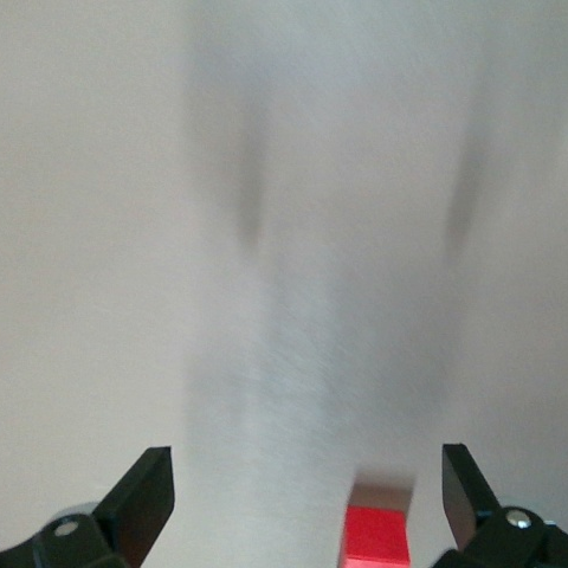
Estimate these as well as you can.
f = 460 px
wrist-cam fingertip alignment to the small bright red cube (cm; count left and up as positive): -3.3, -9.4
